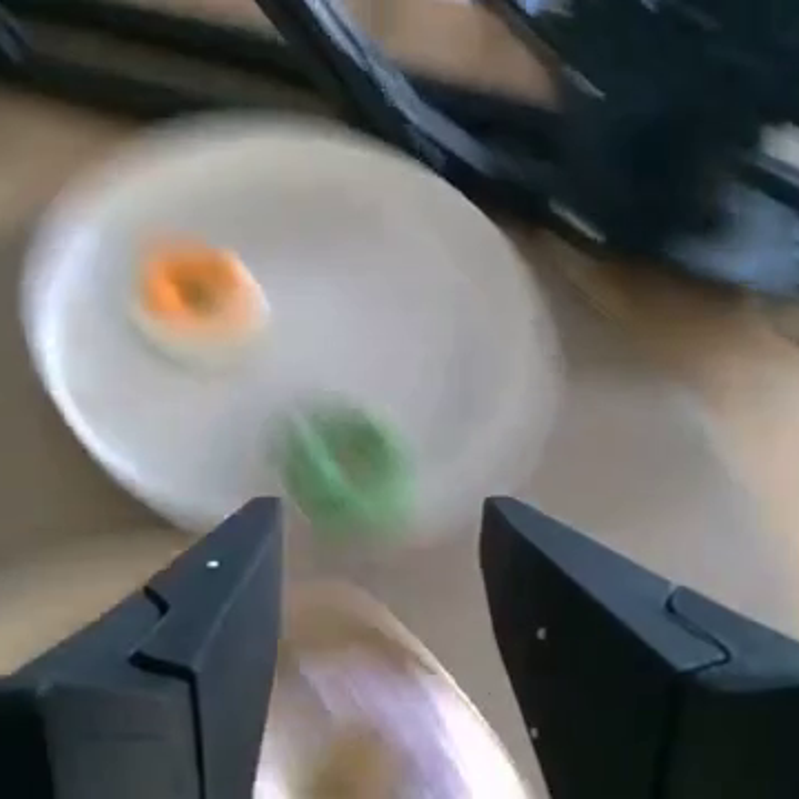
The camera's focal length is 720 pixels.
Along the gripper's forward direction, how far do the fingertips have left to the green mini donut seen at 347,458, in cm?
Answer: That'd be 13.2 cm.
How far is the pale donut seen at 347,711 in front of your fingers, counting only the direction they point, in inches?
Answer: Roughly 2.0 in.
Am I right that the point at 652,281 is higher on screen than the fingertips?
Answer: Yes.
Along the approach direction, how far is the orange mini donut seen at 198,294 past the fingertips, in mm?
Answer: About 182 mm along the axis.
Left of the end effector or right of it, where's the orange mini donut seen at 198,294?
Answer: Left, I think.
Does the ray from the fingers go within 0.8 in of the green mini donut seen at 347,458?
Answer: no
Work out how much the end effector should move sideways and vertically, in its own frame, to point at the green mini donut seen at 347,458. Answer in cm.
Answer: It's 0.3 cm left and 5.0 cm down in the gripper's frame.
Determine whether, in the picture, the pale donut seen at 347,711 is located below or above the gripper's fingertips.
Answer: In the picture, the pale donut seen at 347,711 is below the gripper's fingertips.
